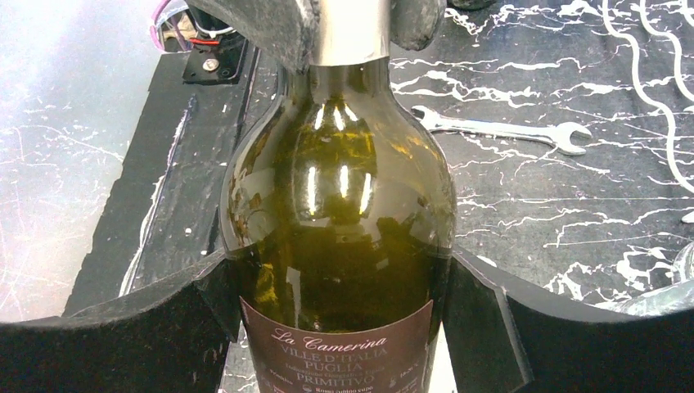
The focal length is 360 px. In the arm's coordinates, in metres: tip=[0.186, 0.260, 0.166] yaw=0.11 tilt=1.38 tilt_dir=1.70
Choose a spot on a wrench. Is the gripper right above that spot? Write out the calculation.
Wrench: pixel (552, 135)
Going straight down, the gripper lands at: (343, 245)
Offset right in the picture ≈ 0.187 m
Offset up in the picture ≈ 0.156 m
Picture right, in the arm's axes = (cos(yaw), sin(yaw)) = (cos(0.11), sin(0.11)) = (0.994, 0.110)
Picture up, in the arm's axes = (-sin(yaw), cos(yaw)) = (-0.110, 0.994)
Move = offset right × picture right + offset up × picture up = 0.187 × (0.994, 0.110) + 0.156 × (-0.110, 0.994) = (0.169, 0.176) m
Goal = tip + move = (0.186, 0.260) + (0.169, 0.176) = (0.355, 0.436) m
Length of the move = √(0.169² + 0.176²) = 0.244 m
Lined up (within 0.02 m)? 0.244 ≥ 0.02, so no
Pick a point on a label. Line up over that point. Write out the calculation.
Label: pixel (371, 360)
Going straight down, the gripper lands at: (343, 245)
Offset right in the picture ≈ 0.011 m
Offset up in the picture ≈ -0.047 m
Picture right, in the arm's axes = (cos(yaw), sin(yaw)) = (cos(0.11), sin(0.11)) = (0.994, 0.110)
Picture up, in the arm's axes = (-sin(yaw), cos(yaw)) = (-0.110, 0.994)
Move = offset right × picture right + offset up × picture up = 0.011 × (0.994, 0.110) + (-0.047) × (-0.110, 0.994) = (0.016, -0.046) m
Goal = tip + move = (0.186, 0.260) + (0.016, -0.046) = (0.202, 0.214) m
Length of the move = √(0.016² + (-0.046)²) = 0.049 m
Already lined up (within 0.02 m)? 0.049 ≥ 0.02, so no
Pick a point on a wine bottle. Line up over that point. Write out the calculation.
Wine bottle: pixel (338, 196)
Going straight down, the gripper lands at: (343, 245)
Offset right in the picture ≈ 0.005 m
Offset up in the picture ≈ -0.013 m (measured in the arm's xy plane; from this camera angle, the point appears above the landing spot)
Picture right, in the arm's axes = (cos(yaw), sin(yaw)) = (cos(0.11), sin(0.11)) = (0.994, 0.110)
Picture up, in the arm's axes = (-sin(yaw), cos(yaw)) = (-0.110, 0.994)
Move = offset right × picture right + offset up × picture up = 0.005 × (0.994, 0.110) + (-0.013) × (-0.110, 0.994) = (0.006, -0.012) m
Goal = tip + move = (0.186, 0.260) + (0.006, -0.012) = (0.192, 0.248) m
Length of the move = √(0.006² + (-0.012)²) = 0.013 m
Already lined up (within 0.02 m)? 0.013 < 0.02, so yes
